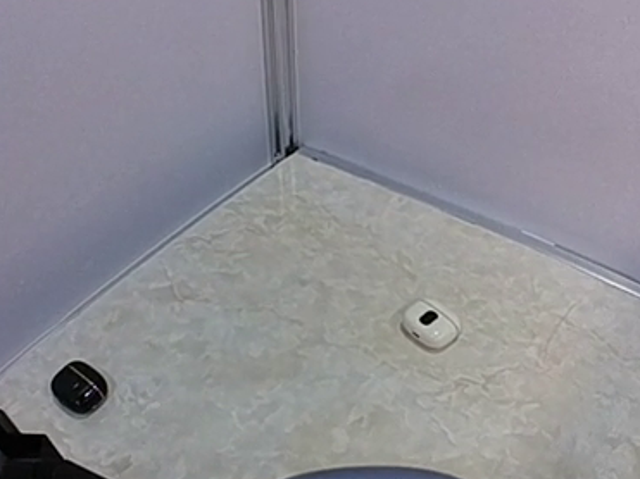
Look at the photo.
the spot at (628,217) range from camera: 59.2 centimetres.
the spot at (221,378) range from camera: 52.5 centimetres.
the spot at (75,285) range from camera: 64.2 centimetres.
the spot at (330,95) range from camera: 77.6 centimetres.
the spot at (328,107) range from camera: 78.6 centimetres.
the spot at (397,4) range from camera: 63.9 centimetres.
